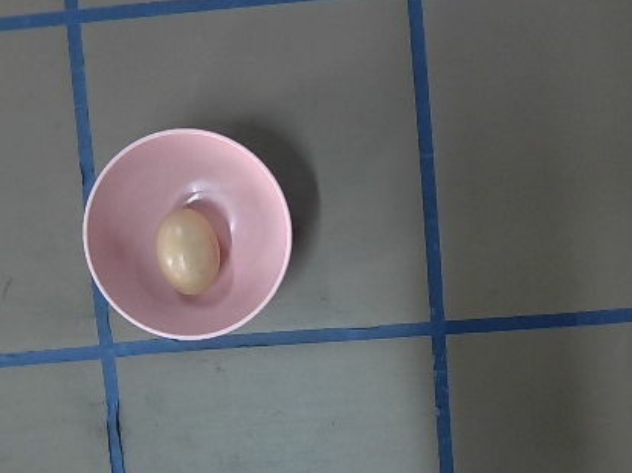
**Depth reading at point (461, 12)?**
19.0 inches

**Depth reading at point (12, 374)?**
21.0 inches

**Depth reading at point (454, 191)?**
19.3 inches

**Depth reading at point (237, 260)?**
19.8 inches

